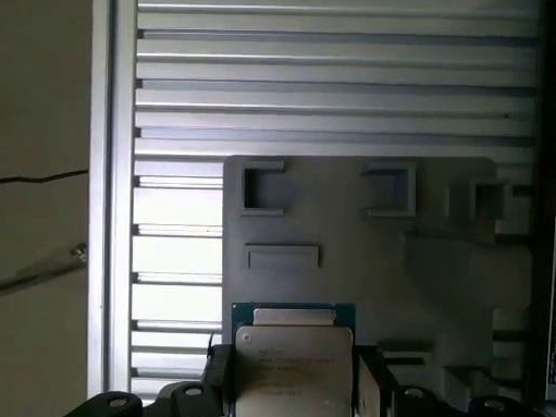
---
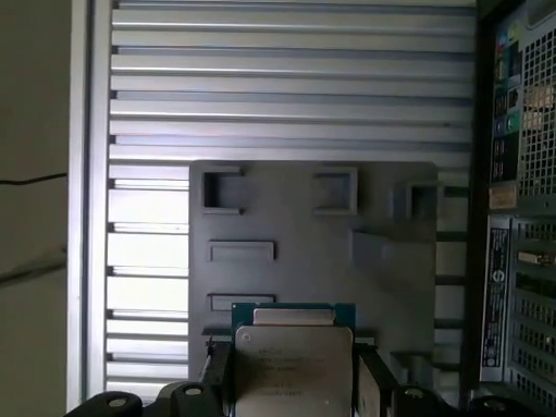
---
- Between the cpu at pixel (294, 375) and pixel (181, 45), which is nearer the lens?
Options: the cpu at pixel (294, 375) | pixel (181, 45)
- the cpu at pixel (294, 375)
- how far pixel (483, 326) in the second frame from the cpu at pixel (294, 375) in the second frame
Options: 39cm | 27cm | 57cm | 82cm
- 27cm
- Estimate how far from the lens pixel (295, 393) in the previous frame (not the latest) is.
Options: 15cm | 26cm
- 15cm
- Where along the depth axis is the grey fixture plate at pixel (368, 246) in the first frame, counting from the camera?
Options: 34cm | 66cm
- 34cm
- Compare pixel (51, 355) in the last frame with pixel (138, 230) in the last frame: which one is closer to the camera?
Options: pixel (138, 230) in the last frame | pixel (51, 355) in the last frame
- pixel (138, 230) in the last frame
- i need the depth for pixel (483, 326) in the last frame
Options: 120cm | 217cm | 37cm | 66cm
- 37cm
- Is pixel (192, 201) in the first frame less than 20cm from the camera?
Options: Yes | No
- No
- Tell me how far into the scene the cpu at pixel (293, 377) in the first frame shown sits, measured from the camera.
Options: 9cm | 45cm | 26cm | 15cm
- 15cm
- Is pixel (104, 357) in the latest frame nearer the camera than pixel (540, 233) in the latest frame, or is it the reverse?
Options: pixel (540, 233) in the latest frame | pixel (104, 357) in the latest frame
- pixel (540, 233) in the latest frame
